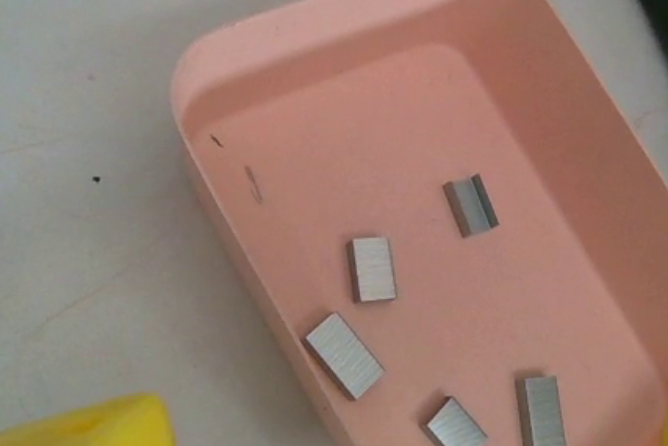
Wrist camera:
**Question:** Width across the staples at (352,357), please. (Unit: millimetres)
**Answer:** 13 millimetres wide.

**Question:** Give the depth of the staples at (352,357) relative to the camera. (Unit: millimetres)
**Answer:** Close to 179 millimetres.

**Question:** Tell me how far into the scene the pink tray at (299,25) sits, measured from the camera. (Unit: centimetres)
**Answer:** Depth: 17.2 centimetres.

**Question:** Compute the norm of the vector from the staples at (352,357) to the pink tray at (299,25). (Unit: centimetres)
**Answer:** approx 9.6 centimetres

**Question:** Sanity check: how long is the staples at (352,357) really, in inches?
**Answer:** 0.9 inches.

